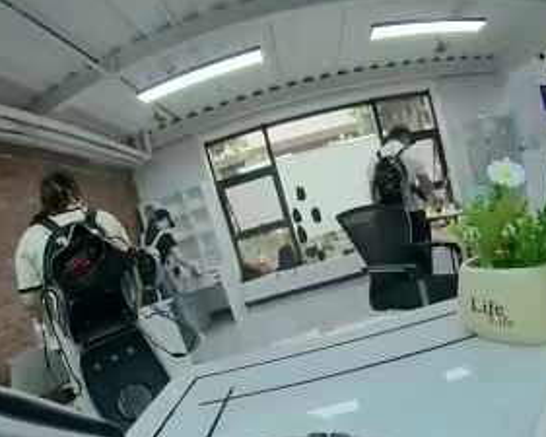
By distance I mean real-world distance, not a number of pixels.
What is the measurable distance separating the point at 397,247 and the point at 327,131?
3041 mm

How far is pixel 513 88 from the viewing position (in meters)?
3.399

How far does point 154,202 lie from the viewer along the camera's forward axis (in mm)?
4241

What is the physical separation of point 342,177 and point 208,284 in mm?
2422

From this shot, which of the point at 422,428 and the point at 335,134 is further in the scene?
the point at 335,134

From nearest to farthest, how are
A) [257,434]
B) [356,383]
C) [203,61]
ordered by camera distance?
[257,434], [356,383], [203,61]

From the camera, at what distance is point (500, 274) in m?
0.223

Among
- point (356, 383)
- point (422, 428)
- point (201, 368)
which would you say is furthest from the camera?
point (201, 368)

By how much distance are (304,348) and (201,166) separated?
4.160 m

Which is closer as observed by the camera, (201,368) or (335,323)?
(201,368)

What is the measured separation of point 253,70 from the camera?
349.9cm

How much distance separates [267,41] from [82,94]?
6.211ft

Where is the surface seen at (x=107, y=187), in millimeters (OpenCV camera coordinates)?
(-2141, -465, 3754)

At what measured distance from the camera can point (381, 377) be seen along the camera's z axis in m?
0.241

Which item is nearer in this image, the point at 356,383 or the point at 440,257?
the point at 356,383

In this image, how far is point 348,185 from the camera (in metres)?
4.293

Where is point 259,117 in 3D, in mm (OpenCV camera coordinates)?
(-213, -1455, 4302)

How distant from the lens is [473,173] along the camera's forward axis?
3.372 meters

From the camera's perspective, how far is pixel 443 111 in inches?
147.16

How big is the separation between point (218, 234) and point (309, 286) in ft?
4.922

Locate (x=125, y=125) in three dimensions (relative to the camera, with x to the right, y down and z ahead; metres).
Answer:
(-1.934, -1.264, 3.822)

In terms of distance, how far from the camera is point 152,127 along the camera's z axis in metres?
4.194

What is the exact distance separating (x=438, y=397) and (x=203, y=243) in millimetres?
3959
